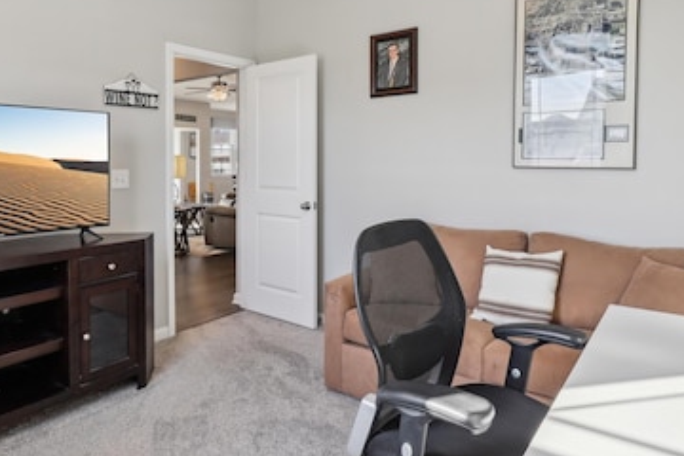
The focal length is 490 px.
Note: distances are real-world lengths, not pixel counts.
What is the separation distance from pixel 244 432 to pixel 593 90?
8.28ft

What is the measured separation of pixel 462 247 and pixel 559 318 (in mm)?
622

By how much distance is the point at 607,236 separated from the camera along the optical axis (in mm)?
2779

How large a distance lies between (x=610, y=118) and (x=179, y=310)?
3.44 m

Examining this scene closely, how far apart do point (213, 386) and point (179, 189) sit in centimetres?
658

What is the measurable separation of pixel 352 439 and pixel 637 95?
2.32 metres

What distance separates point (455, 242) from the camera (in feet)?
9.86

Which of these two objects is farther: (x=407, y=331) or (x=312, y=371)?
(x=312, y=371)

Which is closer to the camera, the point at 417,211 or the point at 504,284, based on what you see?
the point at 504,284

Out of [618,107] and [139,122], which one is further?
[139,122]

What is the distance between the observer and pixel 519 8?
2.82 metres

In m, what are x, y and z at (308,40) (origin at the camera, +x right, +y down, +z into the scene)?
(-0.27, -1.52, 3.73)

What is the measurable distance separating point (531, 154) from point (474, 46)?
0.78 metres

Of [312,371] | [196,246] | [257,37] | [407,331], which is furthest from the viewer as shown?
[196,246]

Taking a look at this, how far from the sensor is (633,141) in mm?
2618

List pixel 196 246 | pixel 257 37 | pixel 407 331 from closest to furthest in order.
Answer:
1. pixel 407 331
2. pixel 257 37
3. pixel 196 246

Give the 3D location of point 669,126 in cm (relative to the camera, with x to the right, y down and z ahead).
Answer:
(166, -54, 253)

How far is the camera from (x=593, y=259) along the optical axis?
263cm

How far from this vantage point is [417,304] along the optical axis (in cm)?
163

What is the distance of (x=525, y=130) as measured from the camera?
290 cm

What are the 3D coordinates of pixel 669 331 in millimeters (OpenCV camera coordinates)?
(1005, 302, 1627)

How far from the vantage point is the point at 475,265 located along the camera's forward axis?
9.53 feet

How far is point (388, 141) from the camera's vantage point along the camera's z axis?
346 cm
